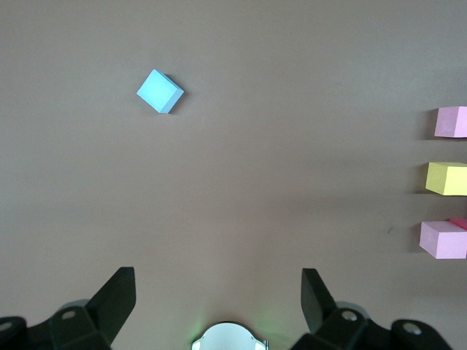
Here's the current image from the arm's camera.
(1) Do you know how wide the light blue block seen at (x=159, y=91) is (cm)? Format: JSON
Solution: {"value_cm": 7.0}
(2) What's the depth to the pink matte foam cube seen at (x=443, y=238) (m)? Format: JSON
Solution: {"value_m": 0.588}
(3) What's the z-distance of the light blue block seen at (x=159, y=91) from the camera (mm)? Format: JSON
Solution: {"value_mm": 556}
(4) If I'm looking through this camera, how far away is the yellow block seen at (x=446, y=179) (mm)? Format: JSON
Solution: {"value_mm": 564}
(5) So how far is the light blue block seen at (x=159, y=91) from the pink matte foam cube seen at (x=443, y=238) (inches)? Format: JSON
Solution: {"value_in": 25.9}
